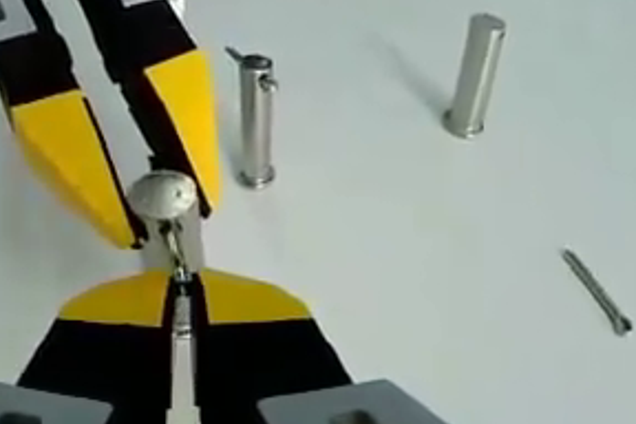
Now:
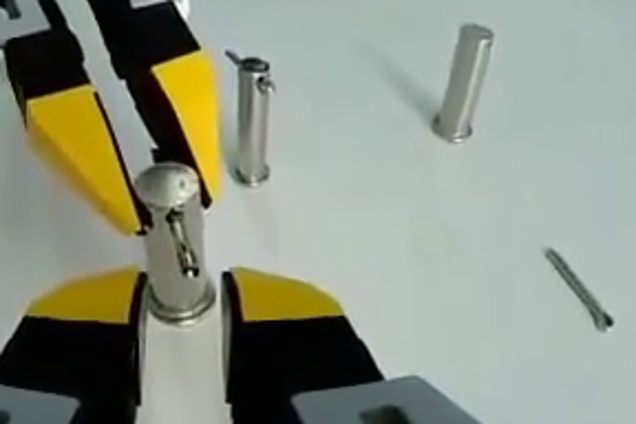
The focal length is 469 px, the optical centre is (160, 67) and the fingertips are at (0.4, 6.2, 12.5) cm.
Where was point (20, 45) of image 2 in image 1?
[5, 49]
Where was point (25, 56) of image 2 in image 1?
[10, 60]
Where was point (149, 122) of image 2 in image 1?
[144, 127]
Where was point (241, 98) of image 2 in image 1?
[244, 97]
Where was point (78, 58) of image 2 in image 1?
[66, 61]
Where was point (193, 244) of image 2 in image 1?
[188, 257]
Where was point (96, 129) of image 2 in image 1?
[85, 136]
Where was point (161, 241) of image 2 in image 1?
[157, 254]
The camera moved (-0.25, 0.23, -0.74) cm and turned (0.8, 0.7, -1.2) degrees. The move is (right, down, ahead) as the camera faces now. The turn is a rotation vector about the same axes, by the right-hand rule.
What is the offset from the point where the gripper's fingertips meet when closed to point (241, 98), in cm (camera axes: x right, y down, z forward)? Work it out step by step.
Same point in image 1: (244, 97)
Lens distortion: small
Without the rotation = (244, 97) rotated by (-0.8, -0.7, 1.2) degrees = (237, 105)
Parallax in y = 105 - 98 = 7 px, too small to triangulate
Depth ≈ 19.8 cm
Right of the camera = (x - centre x) × depth / focal length = (241 - 160) × 19.8 / 469 = 3.4 cm
Down from the camera = (y - centre y) × depth / focal length = (98 - 67) × 19.8 / 469 = 1.3 cm
Offset = (right, down, depth) - fingertips = (3.4, 1.3, 19.8) - (0.4, 6.2, 12.5) = (3.0, -4.9, 7.3) cm
Between the fingers? no
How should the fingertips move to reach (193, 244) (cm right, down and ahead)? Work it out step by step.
Same point in image 1: (188, 257)
Lens distortion: too large to triangulate
Depth ≈ 13.4 cm
Right of the camera ≈ 1.0 cm
Down from the camera ≈ 5.3 cm
Offset = (right, down, depth) - fingertips = (1.0, 5.3, 13.4) - (0.4, 6.2, 12.5) = (0.6, -0.9, 0.9) cm
Between the fingers? maybe
